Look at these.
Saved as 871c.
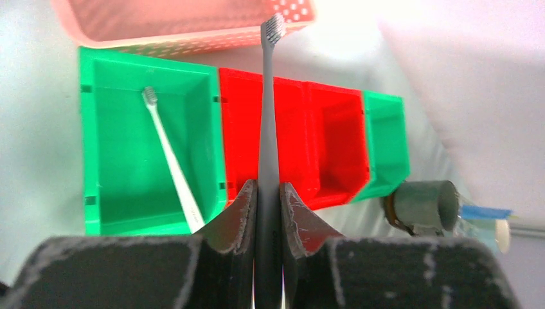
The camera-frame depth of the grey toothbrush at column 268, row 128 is 5.9 inches.
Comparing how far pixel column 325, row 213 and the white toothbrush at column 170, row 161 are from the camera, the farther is pixel column 325, row 213.
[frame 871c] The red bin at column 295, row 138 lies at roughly 14.4 inches from the camera.
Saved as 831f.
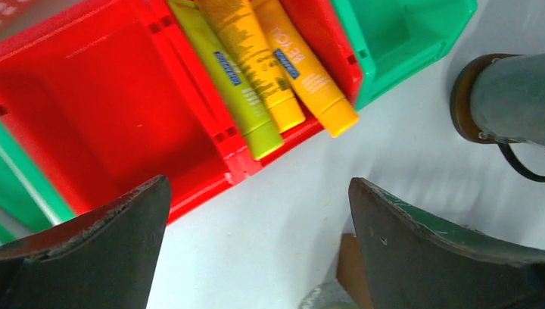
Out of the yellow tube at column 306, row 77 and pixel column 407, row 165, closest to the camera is the yellow tube at column 306, row 77.
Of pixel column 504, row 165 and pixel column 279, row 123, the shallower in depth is pixel column 279, row 123.
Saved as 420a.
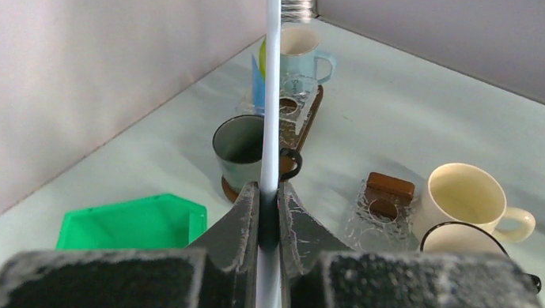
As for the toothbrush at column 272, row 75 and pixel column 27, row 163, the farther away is pixel column 27, row 163.
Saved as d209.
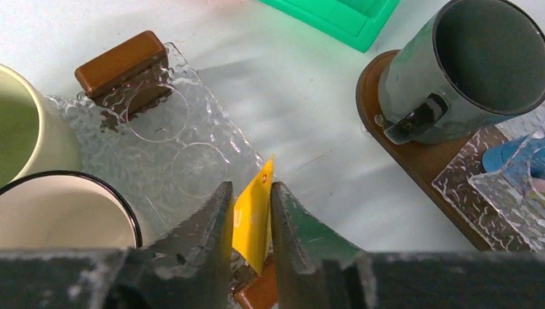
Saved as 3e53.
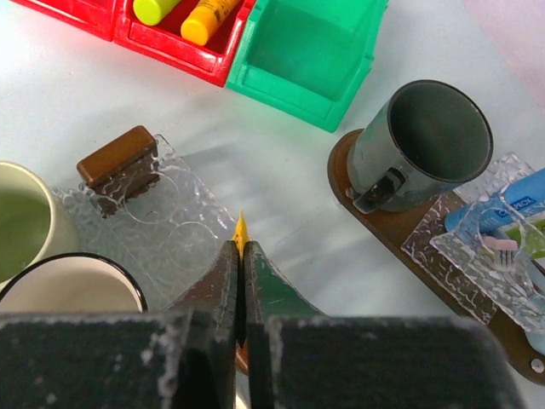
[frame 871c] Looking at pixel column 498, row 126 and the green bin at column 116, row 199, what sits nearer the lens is the green bin at column 116, row 199.
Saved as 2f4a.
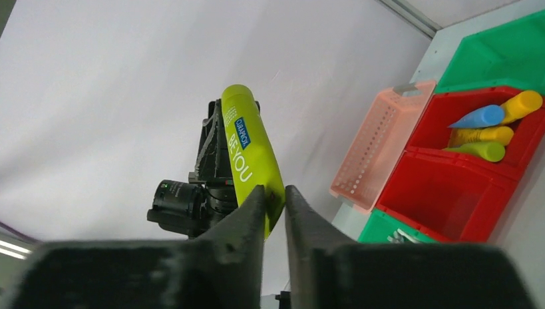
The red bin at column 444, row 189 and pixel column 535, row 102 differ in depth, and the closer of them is pixel column 535, row 102.
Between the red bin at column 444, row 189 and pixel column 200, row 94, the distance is 23.0 inches.
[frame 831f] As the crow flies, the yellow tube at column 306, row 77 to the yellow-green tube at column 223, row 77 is 2.8 inches.
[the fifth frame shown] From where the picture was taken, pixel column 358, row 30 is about 16.8 inches away.
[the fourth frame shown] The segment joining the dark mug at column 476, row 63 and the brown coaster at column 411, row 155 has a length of 3.5 inches.
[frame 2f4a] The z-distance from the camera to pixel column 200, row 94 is 29.0 inches.
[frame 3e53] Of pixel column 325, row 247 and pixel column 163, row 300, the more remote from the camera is pixel column 325, row 247.
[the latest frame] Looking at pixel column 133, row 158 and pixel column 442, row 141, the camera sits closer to pixel column 442, row 141.
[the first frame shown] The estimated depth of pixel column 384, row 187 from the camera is 19.9 inches.
